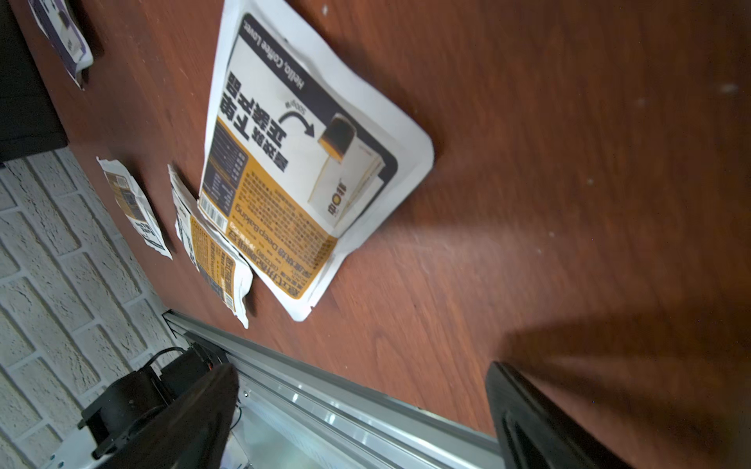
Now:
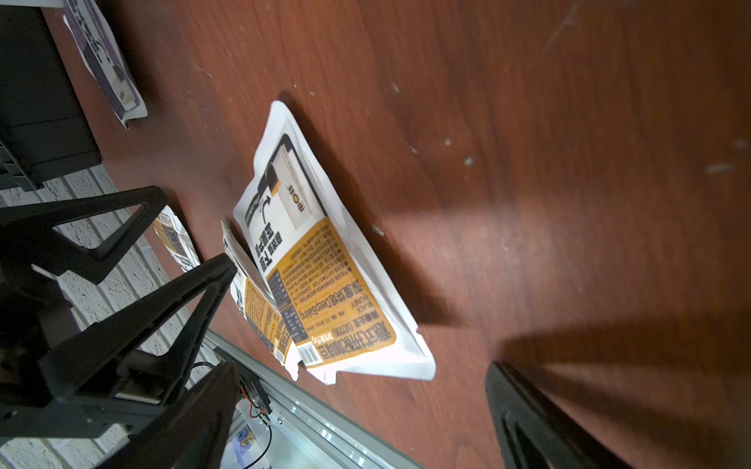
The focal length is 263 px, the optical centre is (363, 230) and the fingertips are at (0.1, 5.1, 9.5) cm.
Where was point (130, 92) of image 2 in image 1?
[76, 39]
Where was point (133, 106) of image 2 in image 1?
[81, 55]
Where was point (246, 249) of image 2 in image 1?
[189, 188]
